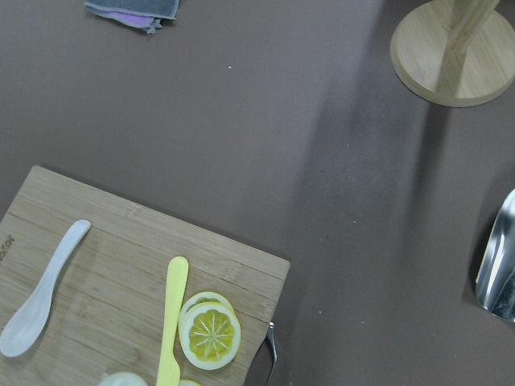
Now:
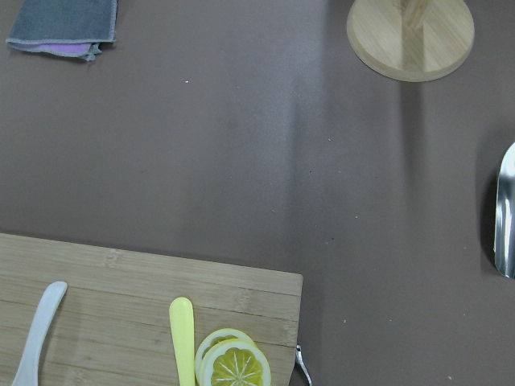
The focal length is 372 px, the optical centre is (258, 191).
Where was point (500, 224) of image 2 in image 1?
[490, 258]
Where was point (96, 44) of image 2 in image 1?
[159, 19]
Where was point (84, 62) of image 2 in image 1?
[145, 34]
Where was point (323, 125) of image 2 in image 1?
[345, 131]
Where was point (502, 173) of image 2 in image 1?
[504, 210]
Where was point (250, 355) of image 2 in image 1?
[227, 320]
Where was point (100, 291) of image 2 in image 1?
[116, 236]
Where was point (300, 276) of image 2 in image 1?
[288, 263]
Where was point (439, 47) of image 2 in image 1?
[477, 76]
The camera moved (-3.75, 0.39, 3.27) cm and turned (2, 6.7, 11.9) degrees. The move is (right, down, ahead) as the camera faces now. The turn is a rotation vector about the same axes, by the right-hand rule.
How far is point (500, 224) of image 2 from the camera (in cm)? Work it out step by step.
Match in image 1: (490, 258)
Lens distortion: small
Corrected for the turn = (490, 258) rotated by (-2, -6.7, -11.9) degrees = (444, 225)
Disparity in x = 444 - 500 = -56 px
Pixels from centre = 444 - 258 = 186 px
Depth = (focal length × move right - pixels from centre × move ahead) / disparity = (372 × (-3.75) - 186 × 3.27) / (-56) = (-1395 - 608.22) / (-56) = -2003.22 / (-56) = 35.8 cm
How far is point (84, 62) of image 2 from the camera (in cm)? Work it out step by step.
Match in image 1: (145, 34)
Lens distortion: small
Corrected for the turn = (145, 34) rotated by (-2, -6.7, -11.9) degrees = (67, 74)
Disparity in x = 67 - 84 = -17 px
Pixels from centre = 67 - 258 = -191 px
Depth = (focal length × move right - pixels from centre × move ahead) / disparity = (372 × (-3.75) - (-191) × 3.27) / (-17) = (-1395 - (-624.57)) / (-17) = -770.43 / (-17) = 45.3 cm
